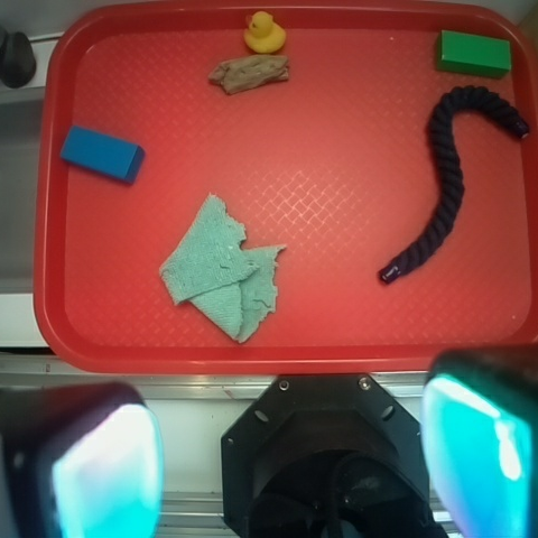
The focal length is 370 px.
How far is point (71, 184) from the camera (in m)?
0.296
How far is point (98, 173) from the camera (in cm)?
29.7
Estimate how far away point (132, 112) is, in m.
0.302
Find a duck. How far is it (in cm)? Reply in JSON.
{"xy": [265, 36], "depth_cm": 29.4}
